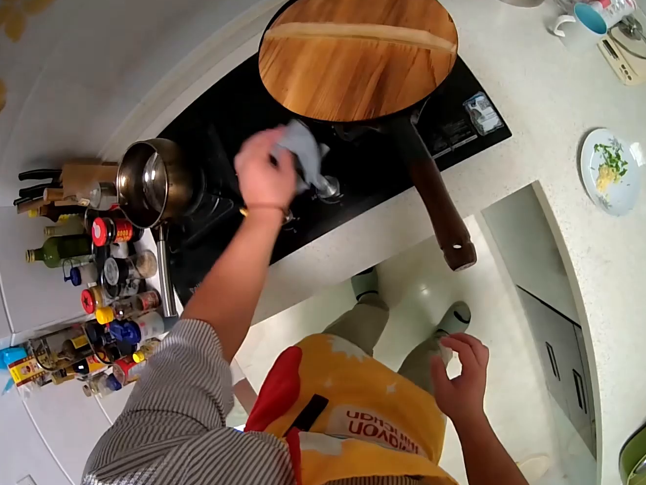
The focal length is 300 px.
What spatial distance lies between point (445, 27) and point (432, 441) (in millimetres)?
773

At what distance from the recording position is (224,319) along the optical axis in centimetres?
37.9

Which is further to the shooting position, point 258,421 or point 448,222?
point 258,421

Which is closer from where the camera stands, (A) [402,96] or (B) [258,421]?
(A) [402,96]

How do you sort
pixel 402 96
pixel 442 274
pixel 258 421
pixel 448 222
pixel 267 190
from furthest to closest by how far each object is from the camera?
pixel 442 274, pixel 258 421, pixel 267 190, pixel 402 96, pixel 448 222

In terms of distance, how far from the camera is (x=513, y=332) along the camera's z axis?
1193mm

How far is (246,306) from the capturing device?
41.5cm

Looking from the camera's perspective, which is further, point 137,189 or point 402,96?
point 137,189

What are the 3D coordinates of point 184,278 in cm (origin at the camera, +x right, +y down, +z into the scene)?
(-35.1, 8.6, 70.4)

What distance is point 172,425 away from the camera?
22.0cm

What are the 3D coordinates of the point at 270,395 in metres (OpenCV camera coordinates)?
(-0.119, 0.325, 0.586)

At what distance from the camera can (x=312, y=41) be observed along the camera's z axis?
1.267ft

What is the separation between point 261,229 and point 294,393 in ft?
1.190

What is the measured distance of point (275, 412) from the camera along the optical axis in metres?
0.539

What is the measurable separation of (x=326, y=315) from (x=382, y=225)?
95.5 centimetres

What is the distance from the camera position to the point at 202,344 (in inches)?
13.18

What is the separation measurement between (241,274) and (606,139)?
2.424ft

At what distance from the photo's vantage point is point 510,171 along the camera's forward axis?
0.458 metres

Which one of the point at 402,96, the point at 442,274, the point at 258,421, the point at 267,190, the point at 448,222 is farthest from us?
the point at 442,274

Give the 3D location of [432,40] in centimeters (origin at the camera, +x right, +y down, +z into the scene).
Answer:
(14.0, -27.4, 32.0)

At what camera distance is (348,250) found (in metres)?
0.537

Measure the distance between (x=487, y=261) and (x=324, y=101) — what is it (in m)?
1.199

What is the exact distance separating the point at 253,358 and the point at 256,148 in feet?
4.603
